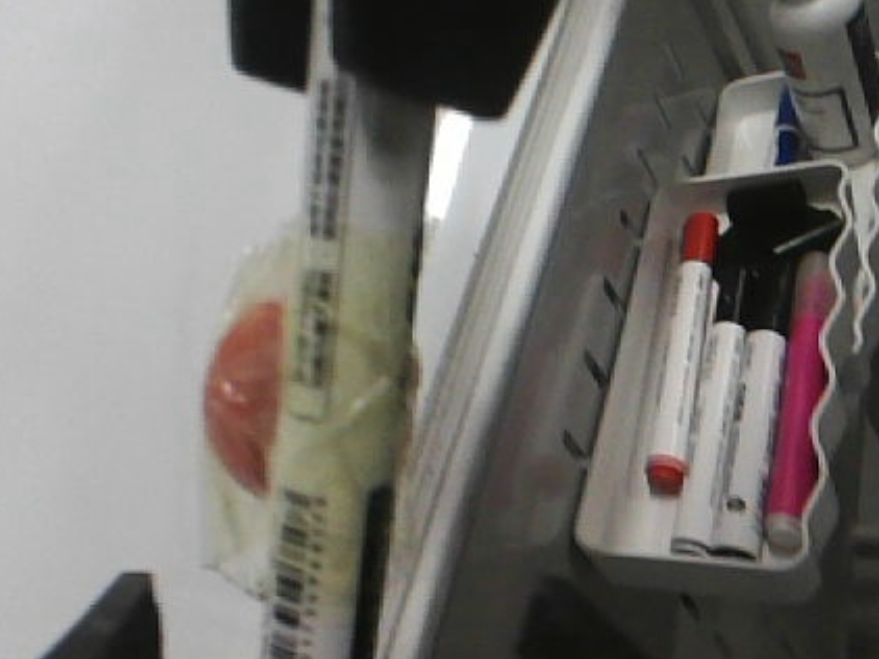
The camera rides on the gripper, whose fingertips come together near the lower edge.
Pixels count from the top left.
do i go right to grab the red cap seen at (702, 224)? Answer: yes
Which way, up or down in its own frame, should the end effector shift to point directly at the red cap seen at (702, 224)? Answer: down
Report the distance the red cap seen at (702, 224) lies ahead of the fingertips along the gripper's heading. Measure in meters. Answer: 0.368
